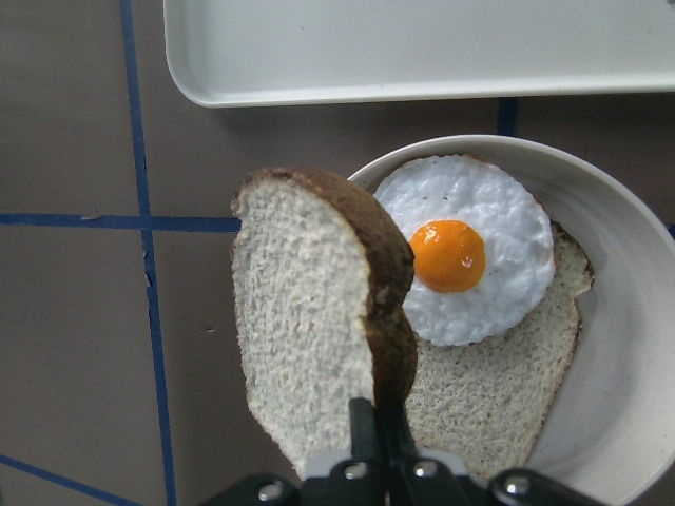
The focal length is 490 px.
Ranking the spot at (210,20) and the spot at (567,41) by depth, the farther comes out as the spot at (210,20).
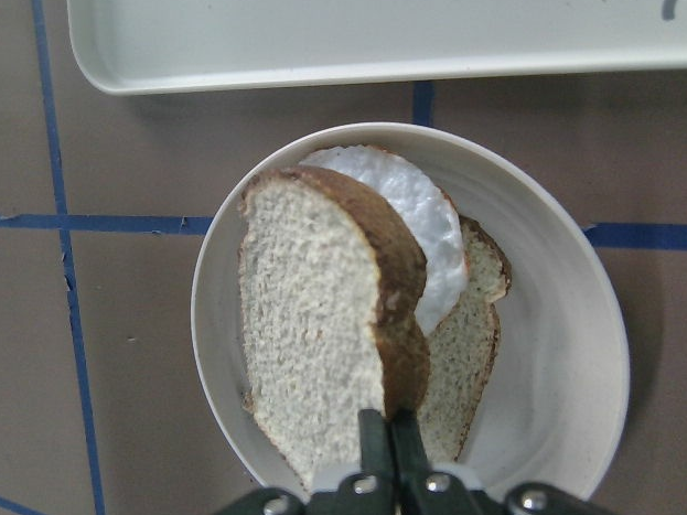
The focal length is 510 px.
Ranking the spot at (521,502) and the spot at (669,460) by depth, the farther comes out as the spot at (669,460).
